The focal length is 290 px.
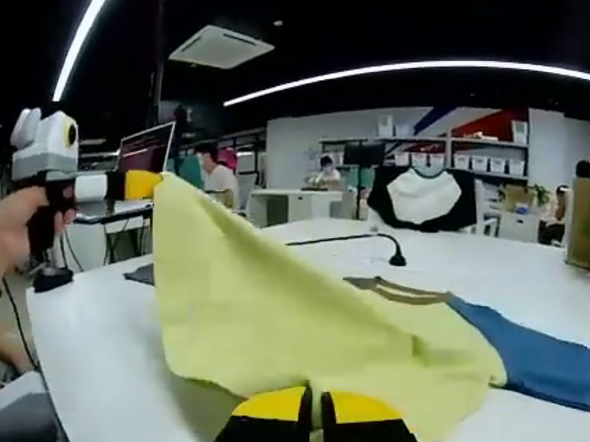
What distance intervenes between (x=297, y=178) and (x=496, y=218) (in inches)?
191.69

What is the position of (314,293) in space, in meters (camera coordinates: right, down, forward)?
(0.015, 0.056, 0.223)

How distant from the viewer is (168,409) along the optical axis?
18.2 centimetres

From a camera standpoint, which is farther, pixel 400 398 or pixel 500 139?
pixel 500 139

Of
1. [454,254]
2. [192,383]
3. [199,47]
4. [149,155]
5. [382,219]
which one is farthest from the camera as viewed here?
[199,47]

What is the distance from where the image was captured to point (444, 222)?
1.034 meters

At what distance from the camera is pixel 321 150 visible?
20.840 feet

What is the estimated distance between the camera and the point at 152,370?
23.1 centimetres

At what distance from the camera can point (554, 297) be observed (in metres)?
0.352

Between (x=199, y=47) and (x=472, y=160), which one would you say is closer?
(x=199, y=47)

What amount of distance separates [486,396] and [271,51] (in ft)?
12.890

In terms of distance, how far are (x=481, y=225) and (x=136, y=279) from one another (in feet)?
7.744

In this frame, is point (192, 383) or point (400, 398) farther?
point (192, 383)

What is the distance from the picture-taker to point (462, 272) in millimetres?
518

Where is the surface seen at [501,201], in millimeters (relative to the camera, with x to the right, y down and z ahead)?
(2158, -272, 2531)

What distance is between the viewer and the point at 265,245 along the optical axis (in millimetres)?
236

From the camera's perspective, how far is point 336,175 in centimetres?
469.3

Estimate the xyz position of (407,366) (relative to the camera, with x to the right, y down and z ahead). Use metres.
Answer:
(0.097, 0.125, 0.218)

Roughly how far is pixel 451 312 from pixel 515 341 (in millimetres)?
101

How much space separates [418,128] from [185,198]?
5627 mm

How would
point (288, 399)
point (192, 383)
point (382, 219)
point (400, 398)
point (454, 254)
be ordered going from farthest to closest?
point (382, 219)
point (454, 254)
point (192, 383)
point (400, 398)
point (288, 399)

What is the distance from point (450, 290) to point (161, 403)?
17.31 inches

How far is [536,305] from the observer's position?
13.04 inches
